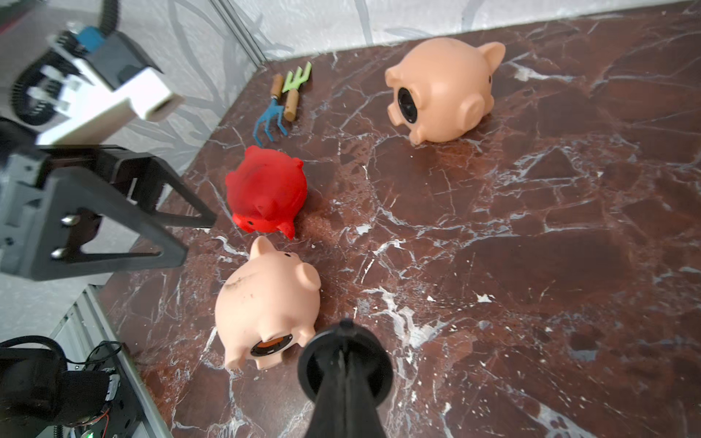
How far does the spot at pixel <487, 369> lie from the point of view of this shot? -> 220 millimeters.
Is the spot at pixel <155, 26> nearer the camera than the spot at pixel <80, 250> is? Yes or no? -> No.
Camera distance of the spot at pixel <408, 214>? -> 318 millimeters.
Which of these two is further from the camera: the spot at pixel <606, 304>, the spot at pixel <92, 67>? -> The spot at pixel <606, 304>.
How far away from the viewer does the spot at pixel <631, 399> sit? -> 180 millimeters.
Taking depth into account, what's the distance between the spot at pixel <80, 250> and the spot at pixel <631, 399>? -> 399 millimeters.
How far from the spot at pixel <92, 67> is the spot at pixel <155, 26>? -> 587 millimeters.
